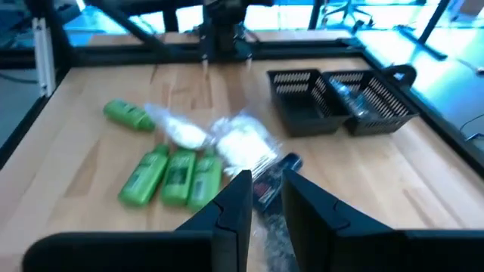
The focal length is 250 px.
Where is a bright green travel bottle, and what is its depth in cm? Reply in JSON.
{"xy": [137, 192], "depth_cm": 31.2}
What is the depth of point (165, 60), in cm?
58.3
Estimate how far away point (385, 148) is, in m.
0.42
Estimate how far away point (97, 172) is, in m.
0.36
